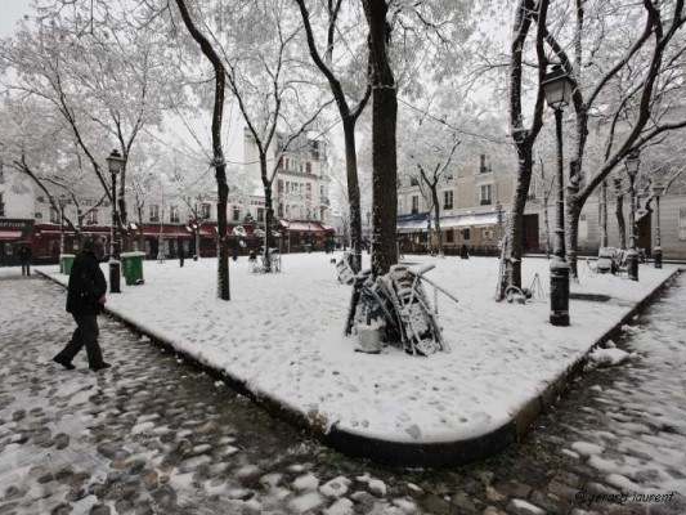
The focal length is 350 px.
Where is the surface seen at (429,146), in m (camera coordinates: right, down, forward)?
(5.69, -7.37, 23.54)

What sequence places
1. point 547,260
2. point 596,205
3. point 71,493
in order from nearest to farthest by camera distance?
1. point 71,493
2. point 547,260
3. point 596,205

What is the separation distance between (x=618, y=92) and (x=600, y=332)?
38.1 ft

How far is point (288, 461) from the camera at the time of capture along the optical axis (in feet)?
8.68

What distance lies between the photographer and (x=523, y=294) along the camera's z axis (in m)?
8.39

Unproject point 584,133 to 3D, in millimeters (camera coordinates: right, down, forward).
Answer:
(7227, -3717, 10737)

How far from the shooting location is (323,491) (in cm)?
231

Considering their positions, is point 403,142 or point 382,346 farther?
point 403,142

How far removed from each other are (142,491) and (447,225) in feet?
118

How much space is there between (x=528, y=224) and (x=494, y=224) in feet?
12.0

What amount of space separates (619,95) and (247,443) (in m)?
16.1

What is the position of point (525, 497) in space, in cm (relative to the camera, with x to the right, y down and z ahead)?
(116, 153, 228)

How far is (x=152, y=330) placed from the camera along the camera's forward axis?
6.03 meters

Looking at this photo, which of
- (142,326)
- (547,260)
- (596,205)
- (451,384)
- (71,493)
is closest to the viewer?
(71,493)

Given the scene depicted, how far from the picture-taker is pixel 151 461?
8.53ft

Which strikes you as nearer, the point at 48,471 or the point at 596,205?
the point at 48,471

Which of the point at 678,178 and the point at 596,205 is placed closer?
the point at 678,178

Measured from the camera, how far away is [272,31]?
11.5 meters

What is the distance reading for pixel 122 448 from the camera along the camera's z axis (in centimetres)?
276

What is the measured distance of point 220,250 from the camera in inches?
351

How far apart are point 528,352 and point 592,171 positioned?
2959cm

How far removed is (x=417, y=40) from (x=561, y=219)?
552cm

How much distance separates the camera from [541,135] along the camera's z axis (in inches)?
945
